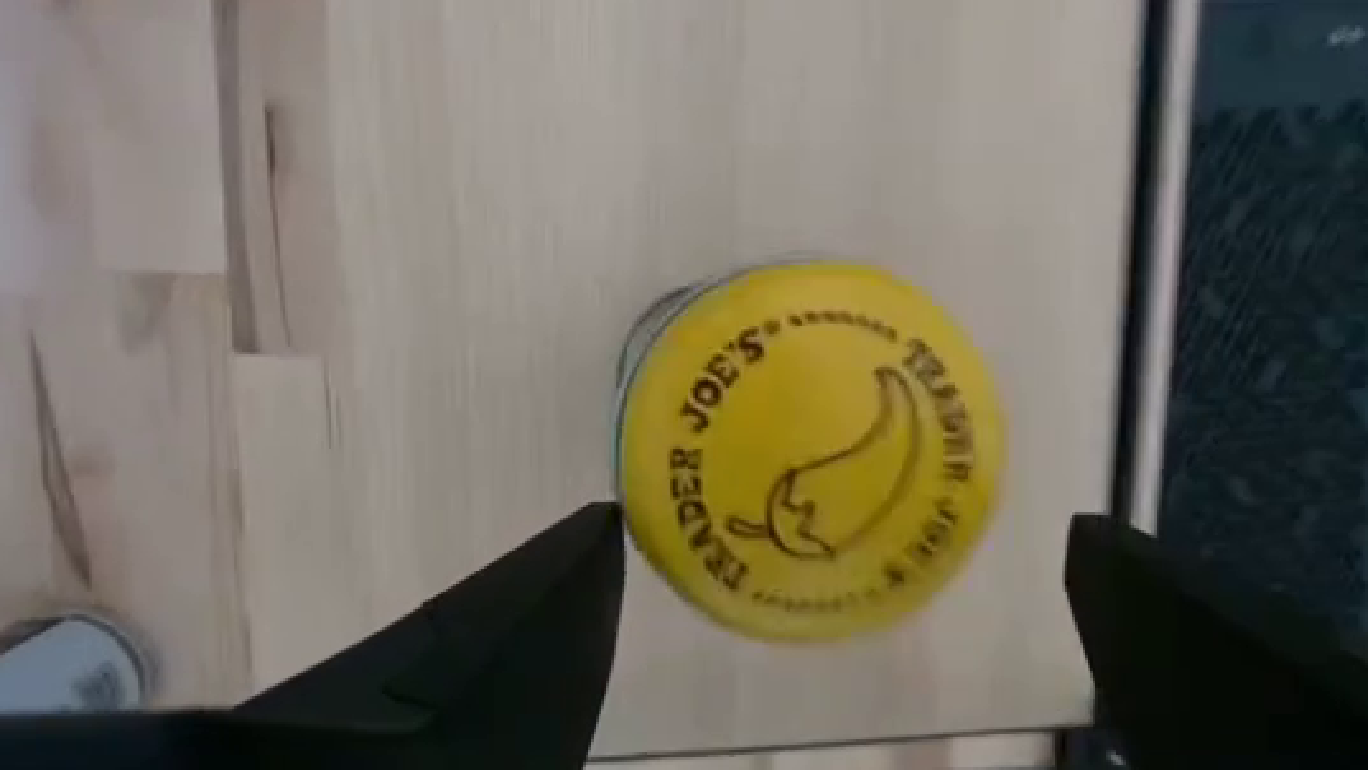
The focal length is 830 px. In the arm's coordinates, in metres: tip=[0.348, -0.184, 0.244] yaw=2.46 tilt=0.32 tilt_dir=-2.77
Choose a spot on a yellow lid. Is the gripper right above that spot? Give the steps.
Yellow lid: pixel (811, 444)
Going straight down, the gripper lands at: (853, 544)
Gap right in the picture ~ -0.008 m
Gap up in the picture ~ 0.015 m
Picture right, in the arm's axes = (cos(yaw), sin(yaw)) = (cos(2.46), sin(2.46)) = (-0.777, 0.630)
Picture up, in the arm's axes = (-sin(yaw), cos(yaw)) = (-0.630, -0.777)
Move = gap right * picture right + gap up * picture up = -0.008 * (-0.777, 0.630) + 0.015 * (-0.630, -0.777) = (-0.003, -0.017) m
Target = tip + move = (0.348, -0.184) + (-0.003, -0.017) = (0.345, -0.201) m
Length of the move = sqrt((-0.003)**2 + (-0.017)**2) = 0.017 m
Lined up (within 0.02 m)? 0.017 < 0.02, so yes
